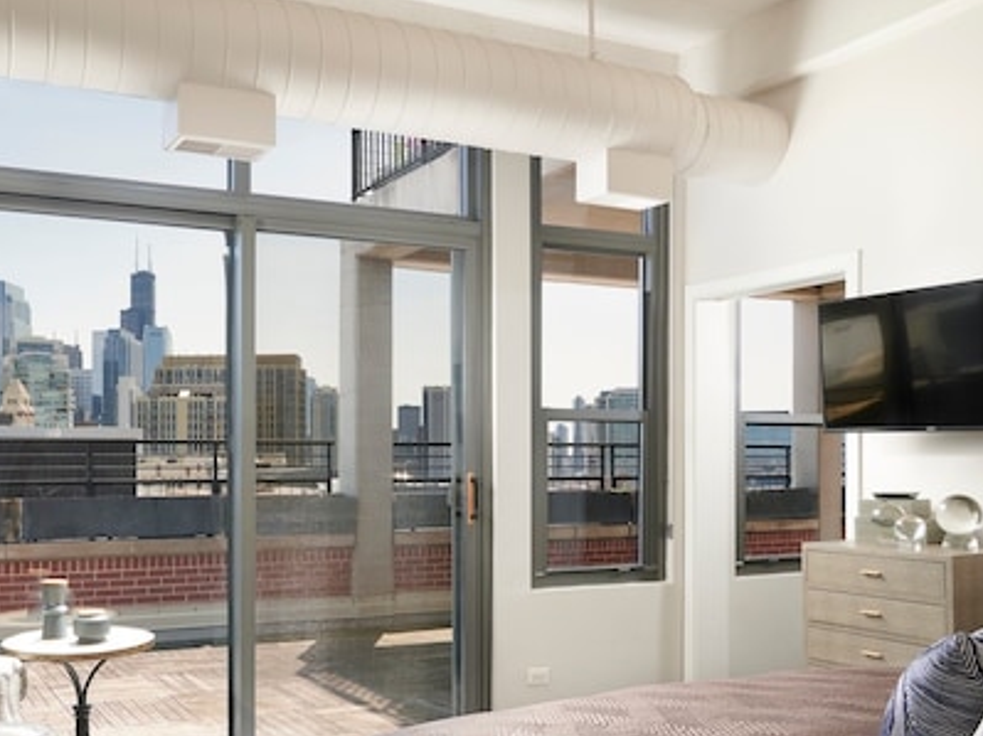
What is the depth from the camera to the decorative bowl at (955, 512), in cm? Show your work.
Edge pixels: (933, 515), (982, 515)
Real span across the view ≈ 17.6 cm
Span in pixels = 982 − 933 = 49 px
Focal length ≈ 1070 px
Depth = focal length × real span ÷ span in pixels = 1070 × 17.6 ÷ 49 = 384.3 cm
